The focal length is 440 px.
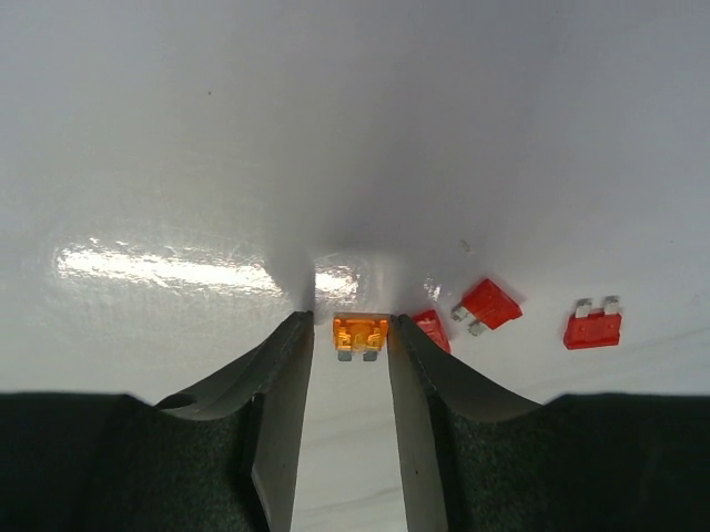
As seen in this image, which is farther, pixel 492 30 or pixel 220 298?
pixel 220 298

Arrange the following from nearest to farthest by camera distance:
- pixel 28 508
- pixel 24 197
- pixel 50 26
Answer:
pixel 28 508 < pixel 50 26 < pixel 24 197

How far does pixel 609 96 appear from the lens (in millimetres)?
114

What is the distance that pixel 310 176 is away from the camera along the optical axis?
123 mm

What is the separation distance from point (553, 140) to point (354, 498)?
188 millimetres

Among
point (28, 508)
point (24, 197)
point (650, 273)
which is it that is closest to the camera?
point (28, 508)

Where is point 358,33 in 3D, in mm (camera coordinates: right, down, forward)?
(0, -56, 103)

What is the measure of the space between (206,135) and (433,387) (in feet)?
0.283

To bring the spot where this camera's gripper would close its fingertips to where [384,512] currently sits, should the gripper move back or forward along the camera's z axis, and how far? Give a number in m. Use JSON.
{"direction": "forward", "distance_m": 0.078}

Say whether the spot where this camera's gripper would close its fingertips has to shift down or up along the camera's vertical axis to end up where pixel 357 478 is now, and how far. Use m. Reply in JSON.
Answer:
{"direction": "down", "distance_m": 0.082}

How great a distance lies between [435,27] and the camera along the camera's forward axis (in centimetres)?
10.3

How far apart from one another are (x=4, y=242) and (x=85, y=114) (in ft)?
0.173

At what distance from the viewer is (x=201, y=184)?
0.404 feet

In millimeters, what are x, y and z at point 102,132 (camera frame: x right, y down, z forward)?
(-68, -36, 114)

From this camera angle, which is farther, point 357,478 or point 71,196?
point 357,478

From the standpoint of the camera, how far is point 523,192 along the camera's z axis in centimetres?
12.8

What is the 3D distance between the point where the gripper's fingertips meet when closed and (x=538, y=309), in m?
0.070

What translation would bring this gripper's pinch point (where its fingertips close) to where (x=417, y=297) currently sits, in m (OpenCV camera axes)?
(0.026, -0.008, 0.000)

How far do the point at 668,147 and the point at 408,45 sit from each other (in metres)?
0.080

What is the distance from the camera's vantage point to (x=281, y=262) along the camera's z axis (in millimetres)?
139

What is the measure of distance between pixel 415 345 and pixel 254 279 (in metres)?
0.061

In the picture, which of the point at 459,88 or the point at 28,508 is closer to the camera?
the point at 28,508

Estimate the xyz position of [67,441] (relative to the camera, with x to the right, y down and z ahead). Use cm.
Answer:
(-2.1, 1.2, 3.1)

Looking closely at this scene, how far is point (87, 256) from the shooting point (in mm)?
135

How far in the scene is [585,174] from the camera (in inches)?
4.95

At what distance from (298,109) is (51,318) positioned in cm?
11.3

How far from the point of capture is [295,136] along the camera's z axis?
0.117 metres
